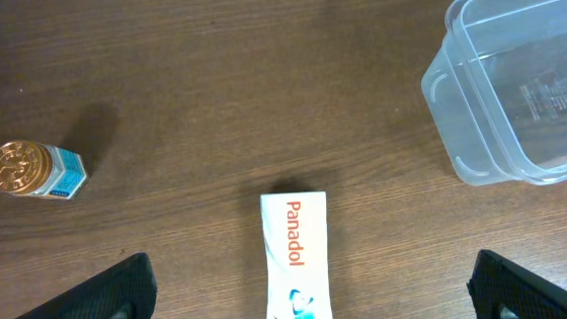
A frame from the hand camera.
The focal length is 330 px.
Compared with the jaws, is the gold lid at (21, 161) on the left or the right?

left

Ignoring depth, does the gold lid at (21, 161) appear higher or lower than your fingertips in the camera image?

higher

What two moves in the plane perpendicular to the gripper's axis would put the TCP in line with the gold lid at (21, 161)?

20.9 cm to the left; 3.4 cm down

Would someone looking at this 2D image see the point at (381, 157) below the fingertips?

no

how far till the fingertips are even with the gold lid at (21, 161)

13.3 cm

